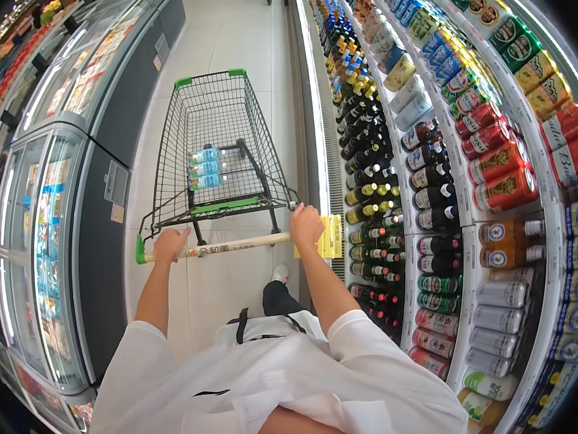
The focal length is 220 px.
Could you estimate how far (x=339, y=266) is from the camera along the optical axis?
110.3 centimetres

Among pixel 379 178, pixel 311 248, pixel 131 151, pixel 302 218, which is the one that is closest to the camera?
pixel 311 248

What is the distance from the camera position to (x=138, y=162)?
145.3 cm

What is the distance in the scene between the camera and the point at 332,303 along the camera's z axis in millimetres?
376

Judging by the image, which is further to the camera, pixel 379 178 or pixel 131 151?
pixel 131 151

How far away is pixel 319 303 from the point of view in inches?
15.64

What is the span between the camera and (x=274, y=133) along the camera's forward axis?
1647 mm

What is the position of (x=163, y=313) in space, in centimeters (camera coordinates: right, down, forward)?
(-25.5, 20.1, 37.4)

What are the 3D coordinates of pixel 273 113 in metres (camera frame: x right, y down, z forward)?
(-0.118, -0.843, 1.670)

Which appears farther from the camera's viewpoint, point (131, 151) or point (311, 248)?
point (131, 151)

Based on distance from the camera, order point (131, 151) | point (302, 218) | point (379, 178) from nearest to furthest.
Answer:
point (302, 218) → point (379, 178) → point (131, 151)

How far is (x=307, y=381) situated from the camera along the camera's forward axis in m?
0.234

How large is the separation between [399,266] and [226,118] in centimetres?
120.1

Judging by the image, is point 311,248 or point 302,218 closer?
point 311,248

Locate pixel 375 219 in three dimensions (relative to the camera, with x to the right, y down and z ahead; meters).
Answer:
(0.433, 0.014, 1.049)

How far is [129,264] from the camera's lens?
1270 millimetres

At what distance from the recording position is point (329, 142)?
1.210 metres

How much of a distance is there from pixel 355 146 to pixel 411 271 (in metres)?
0.629

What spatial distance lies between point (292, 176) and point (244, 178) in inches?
23.07

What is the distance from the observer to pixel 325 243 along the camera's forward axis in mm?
1103

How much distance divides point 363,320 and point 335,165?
3.253ft

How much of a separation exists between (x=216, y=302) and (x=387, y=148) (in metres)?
1.421

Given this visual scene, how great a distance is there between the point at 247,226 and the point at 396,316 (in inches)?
41.54
